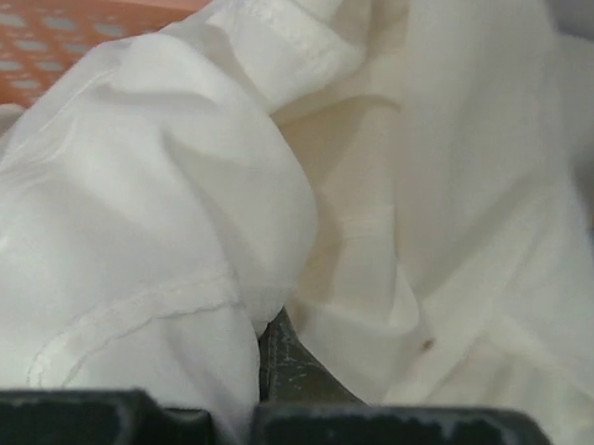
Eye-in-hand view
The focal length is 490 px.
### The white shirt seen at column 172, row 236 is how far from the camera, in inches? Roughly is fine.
4 inches from the camera.

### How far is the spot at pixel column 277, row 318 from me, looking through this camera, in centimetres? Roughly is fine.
About 12 centimetres.

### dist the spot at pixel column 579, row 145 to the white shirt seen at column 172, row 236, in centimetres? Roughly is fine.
Straight line: 40 centimetres.

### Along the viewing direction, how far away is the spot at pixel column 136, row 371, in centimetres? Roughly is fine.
I'd say 8 centimetres.

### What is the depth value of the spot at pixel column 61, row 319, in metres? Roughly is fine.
It's 0.09 metres away.

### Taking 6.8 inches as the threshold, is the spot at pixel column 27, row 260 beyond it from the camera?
no

